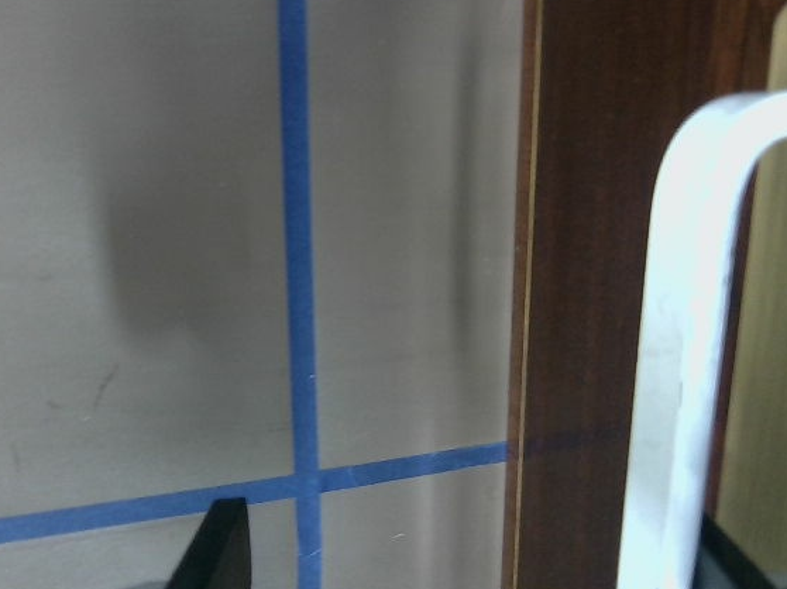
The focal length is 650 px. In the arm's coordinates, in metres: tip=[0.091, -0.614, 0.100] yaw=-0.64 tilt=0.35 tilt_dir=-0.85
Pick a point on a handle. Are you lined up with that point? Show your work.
Handle: at (686, 358)
Where the gripper would land: (336, 376)
Error right in the picture ~ 0.032 m
Error up in the picture ~ 0.046 m
Picture right, in the arm's axes = (cos(yaw), sin(yaw)) = (cos(-0.64), sin(-0.64)) = (0.802, -0.597)
Picture up, in the arm's axes = (-sin(yaw), cos(yaw)) = (0.597, 0.802)
Move = error right * picture right + error up * picture up = 0.032 * (0.802, -0.597) + 0.046 * (0.597, 0.802) = (0.053, 0.018) m
New position = tip + move = (0.091, -0.614) + (0.053, 0.018) = (0.144, -0.596) m
Distance to move = sqrt(0.053**2 + 0.018**2) = 0.056 m
Lined up (within 0.02 m)? 0.056 >= 0.02, so no
